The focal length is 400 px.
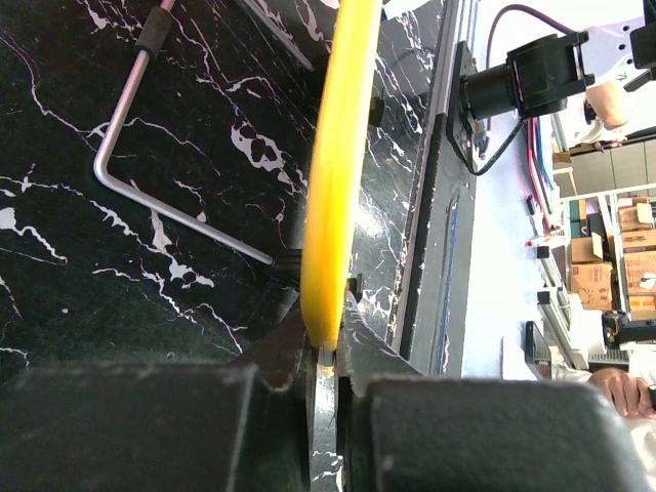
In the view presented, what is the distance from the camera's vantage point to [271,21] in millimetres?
268

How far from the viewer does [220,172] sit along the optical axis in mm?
221

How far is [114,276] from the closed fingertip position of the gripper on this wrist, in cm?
9.3

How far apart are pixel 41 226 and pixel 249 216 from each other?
0.105m

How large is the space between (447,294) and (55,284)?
378mm

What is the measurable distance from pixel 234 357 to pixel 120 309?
6.7 cm

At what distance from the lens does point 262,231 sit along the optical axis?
24.1cm

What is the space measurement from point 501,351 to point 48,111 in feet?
1.969

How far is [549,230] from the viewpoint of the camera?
102.2cm

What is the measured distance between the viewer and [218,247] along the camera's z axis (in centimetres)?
21.4

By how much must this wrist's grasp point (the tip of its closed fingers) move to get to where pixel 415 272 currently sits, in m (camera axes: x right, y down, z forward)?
(0.087, 0.003, 0.248)

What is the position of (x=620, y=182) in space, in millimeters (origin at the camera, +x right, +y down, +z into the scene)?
(2547, -585, 3457)

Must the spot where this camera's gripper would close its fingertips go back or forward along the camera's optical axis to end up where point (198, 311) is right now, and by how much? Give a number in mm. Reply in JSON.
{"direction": "forward", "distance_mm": 51}

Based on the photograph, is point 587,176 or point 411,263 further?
point 587,176

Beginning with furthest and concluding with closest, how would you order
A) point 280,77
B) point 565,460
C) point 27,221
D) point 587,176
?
point 587,176, point 280,77, point 27,221, point 565,460

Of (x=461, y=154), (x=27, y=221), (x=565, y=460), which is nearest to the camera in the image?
(x=565, y=460)

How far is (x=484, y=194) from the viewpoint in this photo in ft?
1.994

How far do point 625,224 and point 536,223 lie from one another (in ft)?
10.619

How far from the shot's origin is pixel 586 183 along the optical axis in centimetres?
361.2

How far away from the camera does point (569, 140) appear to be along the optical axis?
1.459 metres

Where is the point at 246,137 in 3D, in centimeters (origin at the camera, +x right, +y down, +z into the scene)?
(-5.0, -6.7, 23.9)

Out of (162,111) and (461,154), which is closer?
(162,111)

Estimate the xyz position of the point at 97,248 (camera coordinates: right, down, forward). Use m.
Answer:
(-0.097, 0.000, 0.166)

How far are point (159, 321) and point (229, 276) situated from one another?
0.045 meters

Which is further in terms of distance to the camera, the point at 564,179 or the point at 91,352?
the point at 564,179

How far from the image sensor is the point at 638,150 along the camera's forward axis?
11.132 ft

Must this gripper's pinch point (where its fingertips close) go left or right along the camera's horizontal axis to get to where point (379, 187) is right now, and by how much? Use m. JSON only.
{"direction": "right", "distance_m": 0.047}
